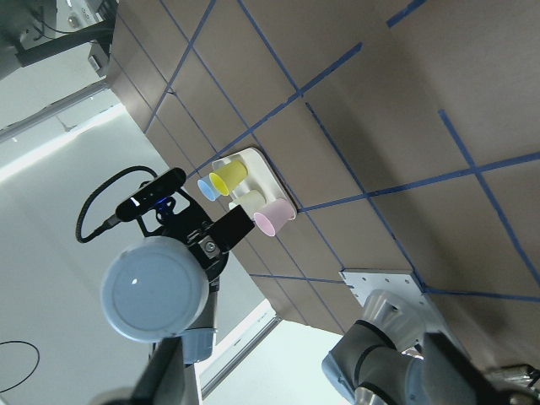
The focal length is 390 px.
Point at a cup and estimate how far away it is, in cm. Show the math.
Location: (271, 218)
Opposite edges: (260, 229), (288, 202)
Span in the image = √((288 - 260)² + (229 - 202)²) = 39 px
Physical span ≈ 10.1 cm
Distance from the camera = focal length · physical span / span in the image = 390 · 10.1 / 39 = 101.0 cm
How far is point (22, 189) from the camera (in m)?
2.100
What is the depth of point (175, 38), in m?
0.922
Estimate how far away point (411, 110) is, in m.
0.589
